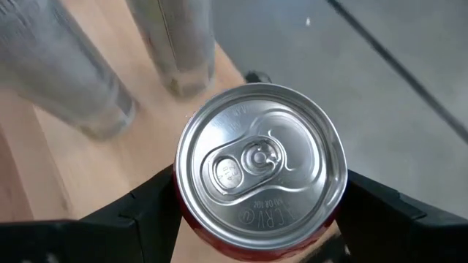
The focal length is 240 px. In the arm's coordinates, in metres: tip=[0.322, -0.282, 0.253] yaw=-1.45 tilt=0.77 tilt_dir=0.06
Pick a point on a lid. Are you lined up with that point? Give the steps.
Lid: at (261, 172)
Where the gripper would land if it went straight down: (261, 171)
Offset right in the image ≈ -0.004 m
Offset up in the image ≈ -0.007 m
Image right, in the arm's axes = (cos(yaw), sin(yaw)) = (cos(-1.45), sin(-1.45)) = (0.121, -0.993)
Image up, in the arm's axes = (-sin(yaw), cos(yaw)) = (0.993, 0.121)
Move = offset right · image right + offset up · image up = -0.004 · (0.121, -0.993) + (-0.007) · (0.993, 0.121) = (-0.007, 0.003) m
New position = tip + move = (0.322, -0.282) + (-0.007, 0.003) = (0.315, -0.279) m
Distance to move = √((-0.007)² + 0.003²) = 0.008 m
Lined up (within 0.02 m)? 0.008 < 0.02, so yes
